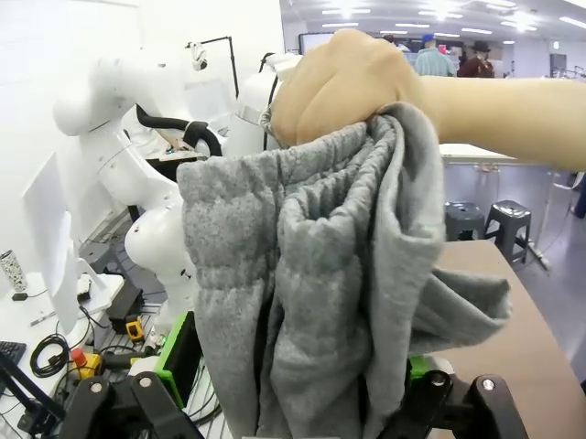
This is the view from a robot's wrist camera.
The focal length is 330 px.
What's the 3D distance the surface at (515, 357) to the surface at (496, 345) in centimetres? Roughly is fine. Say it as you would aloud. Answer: five centimetres
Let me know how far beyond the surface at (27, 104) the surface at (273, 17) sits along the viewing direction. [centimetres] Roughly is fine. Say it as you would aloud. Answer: one hundred fifty-seven centimetres
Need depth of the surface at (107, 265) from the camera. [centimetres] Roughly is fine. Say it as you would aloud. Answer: two hundred fifteen centimetres
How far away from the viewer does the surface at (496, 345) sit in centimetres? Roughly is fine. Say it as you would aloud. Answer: fifty-four centimetres
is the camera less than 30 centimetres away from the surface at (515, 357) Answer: no
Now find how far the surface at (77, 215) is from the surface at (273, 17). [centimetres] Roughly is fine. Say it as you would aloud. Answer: three hundred three centimetres
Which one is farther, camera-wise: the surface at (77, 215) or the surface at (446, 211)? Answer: the surface at (77, 215)
